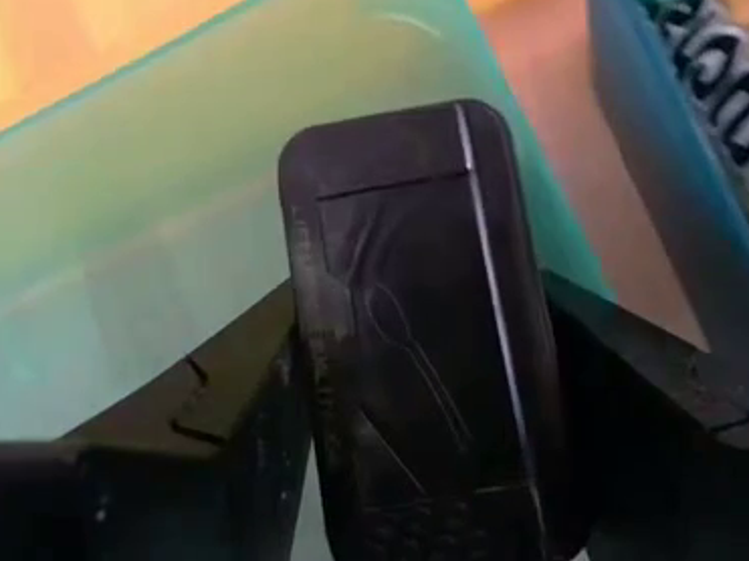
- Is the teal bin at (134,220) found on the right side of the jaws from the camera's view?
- Nope.
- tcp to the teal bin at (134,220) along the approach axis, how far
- Something like 7.7 centimetres.
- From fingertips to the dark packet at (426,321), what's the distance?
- 3.0 centimetres in a straight line.
